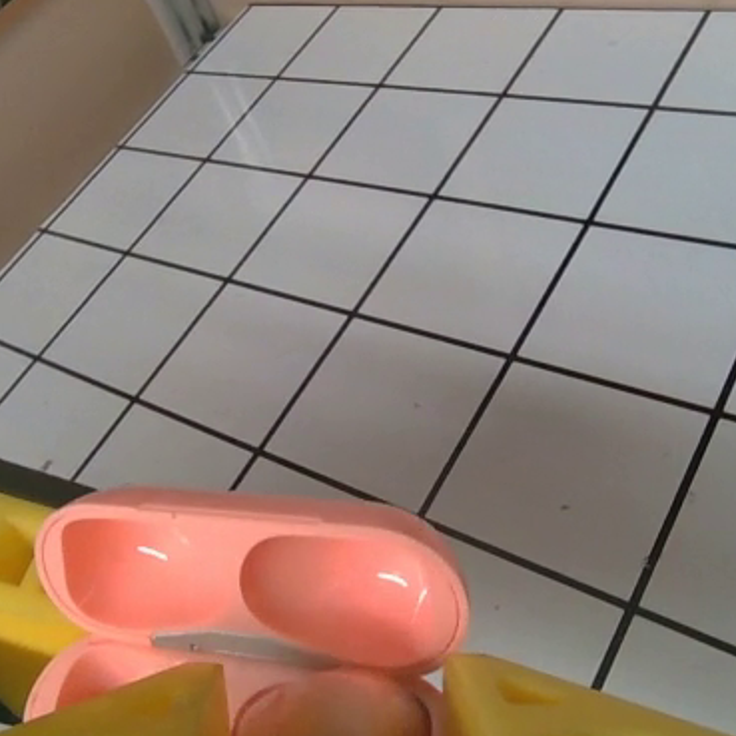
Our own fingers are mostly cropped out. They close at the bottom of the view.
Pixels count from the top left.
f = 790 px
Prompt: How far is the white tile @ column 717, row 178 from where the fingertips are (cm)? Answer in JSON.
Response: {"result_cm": 43.0}

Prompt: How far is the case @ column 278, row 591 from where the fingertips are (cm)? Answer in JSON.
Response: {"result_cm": 1.6}

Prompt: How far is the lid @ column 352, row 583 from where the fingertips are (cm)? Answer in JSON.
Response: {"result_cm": 1.4}

